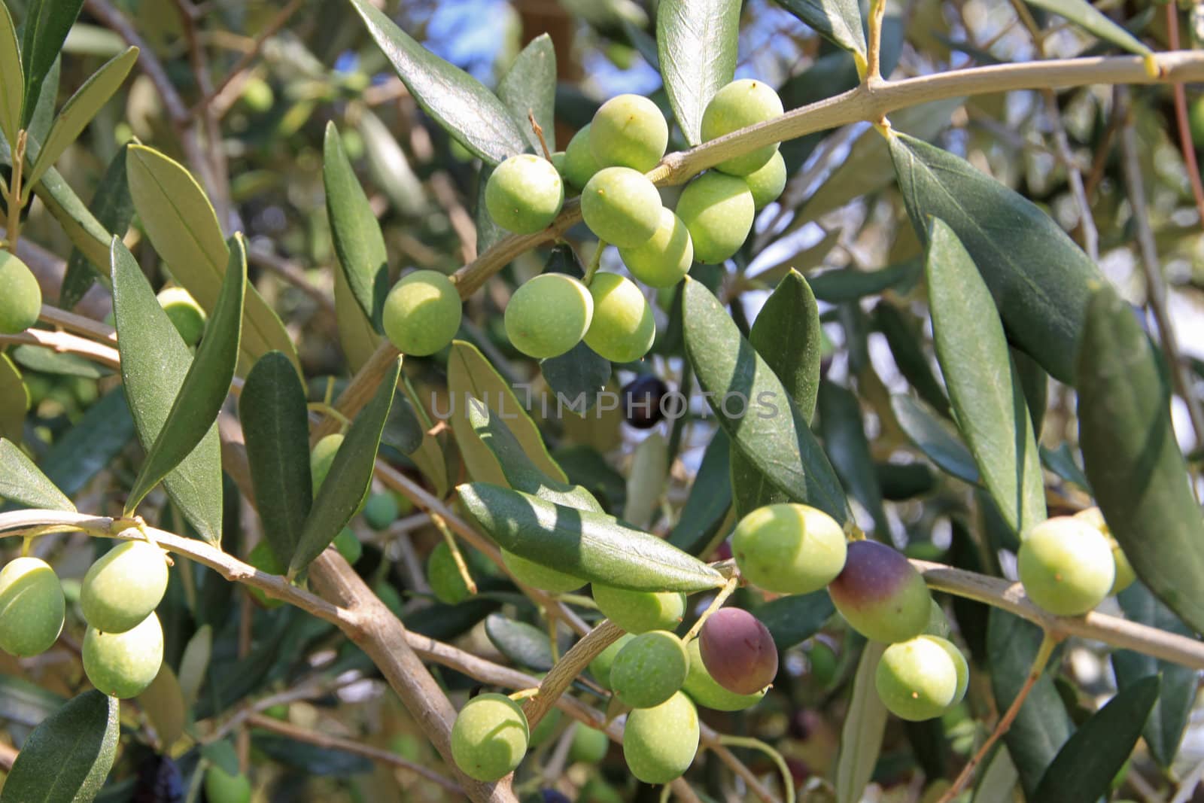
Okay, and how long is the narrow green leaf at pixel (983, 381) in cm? It comes to about 5.7cm.
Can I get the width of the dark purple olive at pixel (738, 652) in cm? The dark purple olive at pixel (738, 652): about 1.3cm.
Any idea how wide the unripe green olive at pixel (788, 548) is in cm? Best guess: 1.5cm.
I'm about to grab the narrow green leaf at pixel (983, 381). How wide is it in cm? Roughly 1.2cm.
